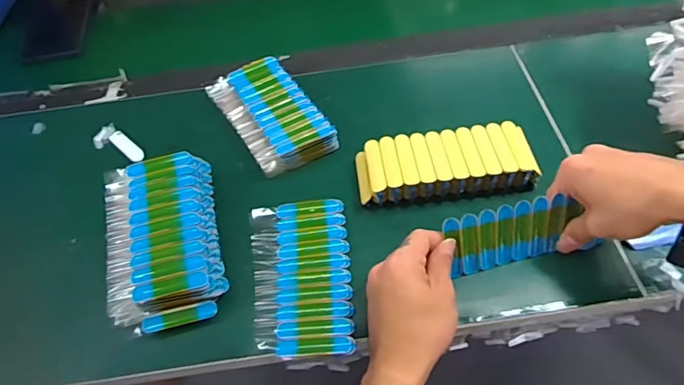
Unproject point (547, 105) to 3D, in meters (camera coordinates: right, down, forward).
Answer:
(0.234, -0.099, 0.553)

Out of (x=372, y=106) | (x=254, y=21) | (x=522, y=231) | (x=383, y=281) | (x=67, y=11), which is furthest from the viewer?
(x=254, y=21)

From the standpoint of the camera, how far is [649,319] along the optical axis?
1.107m

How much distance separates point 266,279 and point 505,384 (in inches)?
33.65

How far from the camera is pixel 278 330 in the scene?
1.345ft

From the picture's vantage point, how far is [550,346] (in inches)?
44.00

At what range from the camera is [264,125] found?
529mm

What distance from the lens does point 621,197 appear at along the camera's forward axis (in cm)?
35.2

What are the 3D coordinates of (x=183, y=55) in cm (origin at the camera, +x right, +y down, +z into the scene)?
(-44.1, -38.1, 134.5)

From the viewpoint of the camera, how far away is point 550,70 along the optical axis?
0.583 metres

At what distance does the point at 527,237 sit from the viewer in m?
0.417

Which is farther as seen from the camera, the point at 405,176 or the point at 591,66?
the point at 591,66

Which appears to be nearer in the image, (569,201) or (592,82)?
(569,201)

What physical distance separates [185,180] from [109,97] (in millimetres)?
231

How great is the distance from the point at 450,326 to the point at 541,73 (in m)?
0.364

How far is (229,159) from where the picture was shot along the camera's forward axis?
54.8 cm

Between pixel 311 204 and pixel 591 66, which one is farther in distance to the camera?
pixel 591 66

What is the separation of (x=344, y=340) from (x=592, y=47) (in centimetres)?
46.8

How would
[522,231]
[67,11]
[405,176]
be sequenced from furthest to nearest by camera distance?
[67,11], [405,176], [522,231]

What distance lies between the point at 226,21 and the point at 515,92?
106.4 centimetres

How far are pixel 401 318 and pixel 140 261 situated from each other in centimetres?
23.2

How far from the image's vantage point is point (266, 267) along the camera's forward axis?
0.451 metres

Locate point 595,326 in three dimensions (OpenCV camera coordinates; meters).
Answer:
(0.227, 0.120, 0.435)
